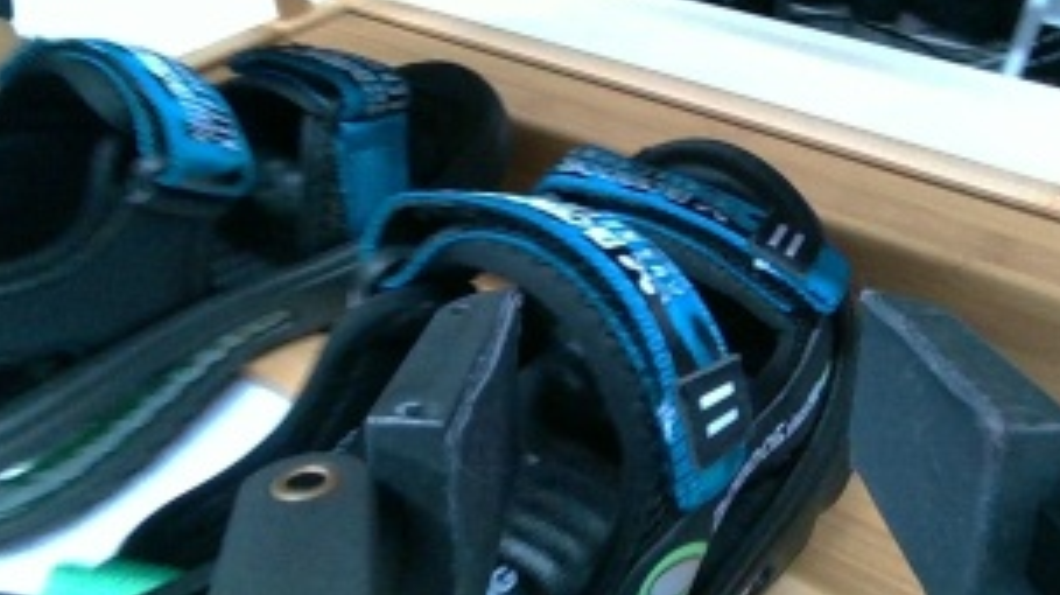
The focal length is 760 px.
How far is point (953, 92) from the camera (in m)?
0.379
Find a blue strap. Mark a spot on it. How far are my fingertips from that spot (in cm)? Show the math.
Where the fingertips would meet: pixel (671, 334), depth ≈ 11.2 cm
Blue strap: pixel (785, 260), depth ≈ 15.5 cm
Ahead = object depth − fingertip depth = 15.5 − 11.2 = 4.3 cm
Right of the fingertips ≈ 2.7 cm
Down from the fingertips ≈ -1.3 cm
Straight-line distance = √(ahead² + right² + down²) = √(4.3² + 2.7² + (-1.3)²) = 5.2 cm
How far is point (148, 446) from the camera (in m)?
0.192
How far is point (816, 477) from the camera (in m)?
0.155
